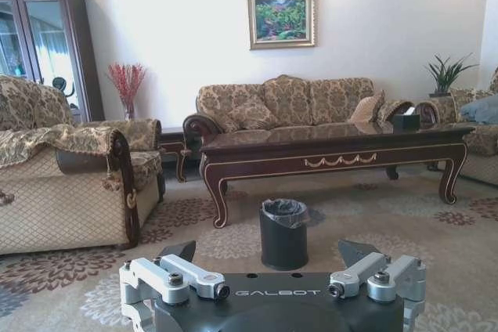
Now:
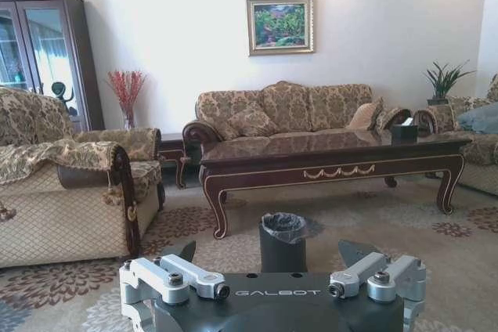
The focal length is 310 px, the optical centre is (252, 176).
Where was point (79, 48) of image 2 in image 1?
[79, 41]
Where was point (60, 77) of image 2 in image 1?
[61, 72]
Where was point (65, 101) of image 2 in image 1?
[66, 96]
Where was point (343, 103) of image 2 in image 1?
[344, 97]
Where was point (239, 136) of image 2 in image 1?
[239, 129]
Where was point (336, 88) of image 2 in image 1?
[337, 82]
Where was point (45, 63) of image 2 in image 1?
[45, 57]
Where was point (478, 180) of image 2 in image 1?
[481, 171]
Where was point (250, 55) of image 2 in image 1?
[251, 49]
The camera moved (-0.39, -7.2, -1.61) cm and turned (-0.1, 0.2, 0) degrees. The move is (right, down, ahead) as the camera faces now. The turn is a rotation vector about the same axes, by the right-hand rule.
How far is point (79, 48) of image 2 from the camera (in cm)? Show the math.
In image 1: (79, 41)
Lens distortion: small
With the camera's turn undone = (79, 41) rotated by (0.1, -0.2, 0) degrees = (77, 40)
Parallax in y = 40 - 48 = -8 px, too small to triangulate
Depth by eye: about 316.1 cm
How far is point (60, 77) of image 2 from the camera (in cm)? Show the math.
In image 1: (61, 72)
Lens distortion: small
With the camera's turn undone = (61, 72) rotated by (0.1, -0.2, 0) degrees = (59, 71)
Parallax in y = 71 - 77 = -6 px, too small to triangulate
Depth by eye: about 320.5 cm
